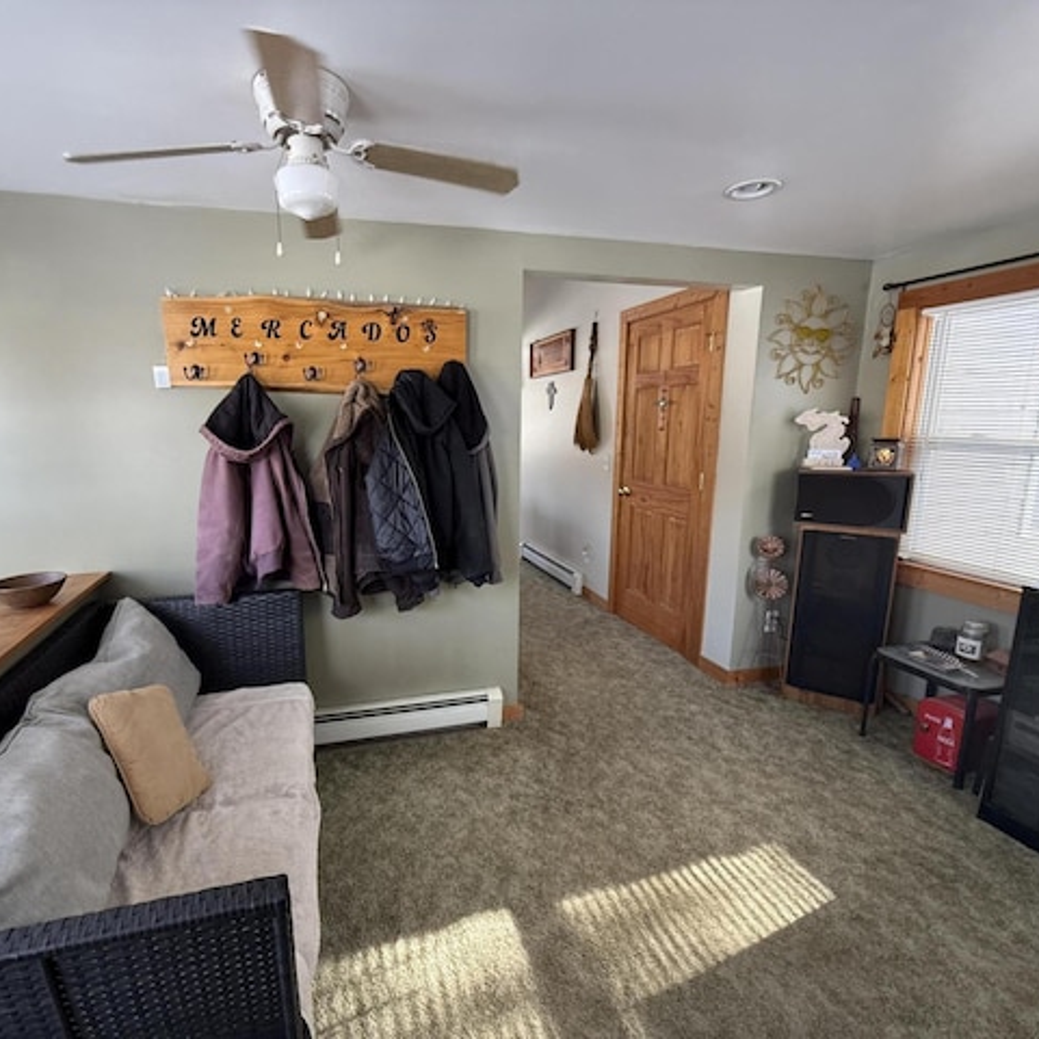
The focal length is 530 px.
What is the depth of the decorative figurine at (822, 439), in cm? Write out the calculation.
Edges: (822, 410), (822, 469)
Real span ≈ 29.1 cm
Apparent span = 469 − 410 = 59 px
Depth = focal length × real span ÷ apparent span = 530 × 29.1 ÷ 59 = 261.4 cm
